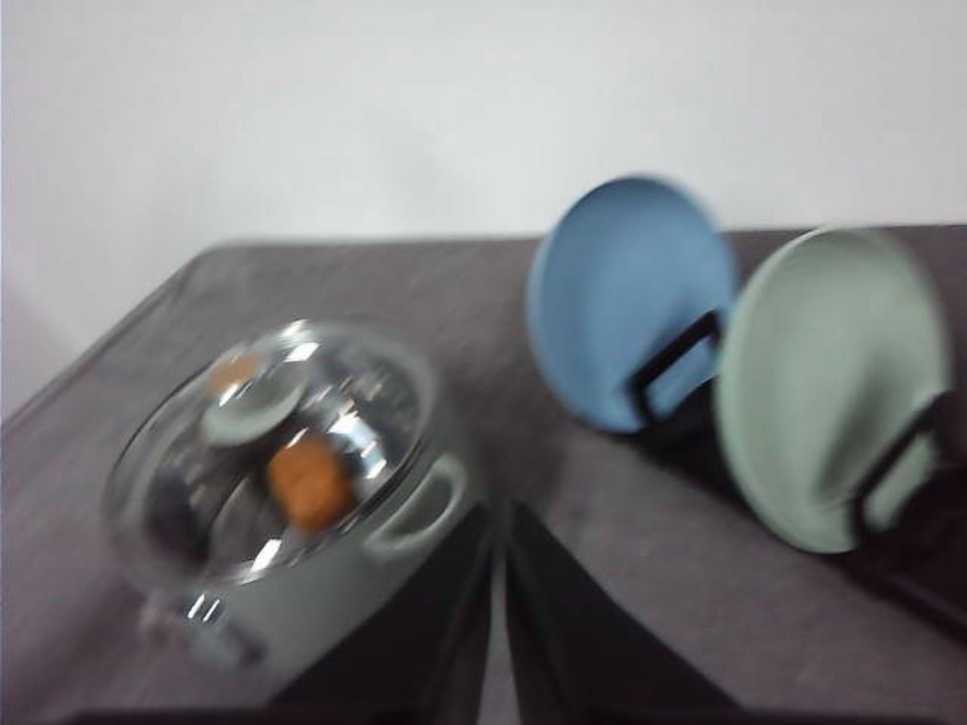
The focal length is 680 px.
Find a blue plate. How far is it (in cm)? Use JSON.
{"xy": [632, 265], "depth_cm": 54.3}
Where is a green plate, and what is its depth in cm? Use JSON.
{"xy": [834, 348], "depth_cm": 45.0}
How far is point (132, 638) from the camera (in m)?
0.55
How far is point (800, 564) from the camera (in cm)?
45.0
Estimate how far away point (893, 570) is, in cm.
40.9
